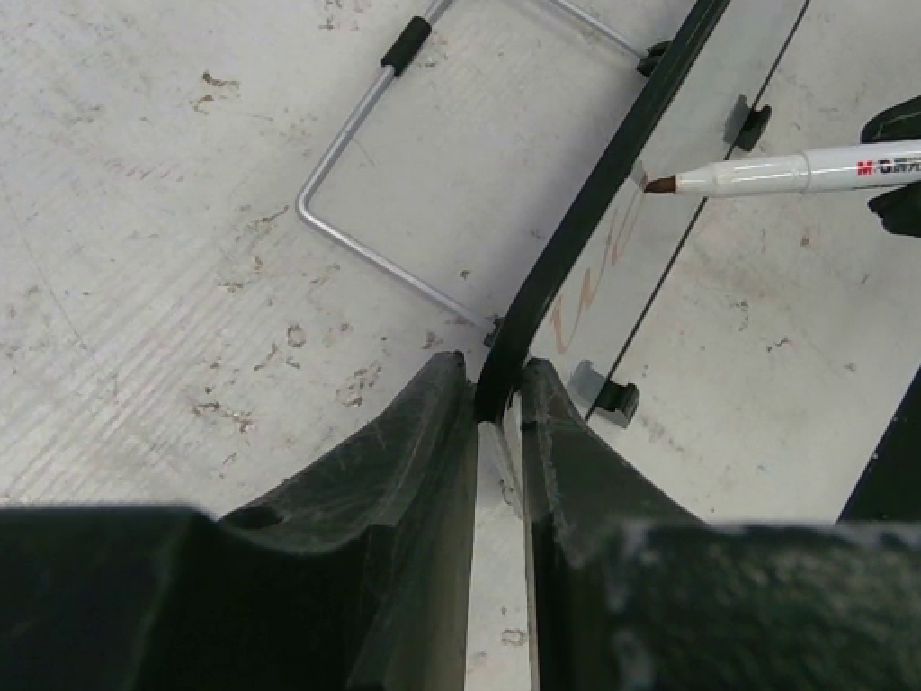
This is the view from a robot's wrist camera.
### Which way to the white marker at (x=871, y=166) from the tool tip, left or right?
Right

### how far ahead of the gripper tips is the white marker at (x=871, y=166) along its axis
4.8 cm

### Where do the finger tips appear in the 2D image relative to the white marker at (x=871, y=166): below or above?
Below

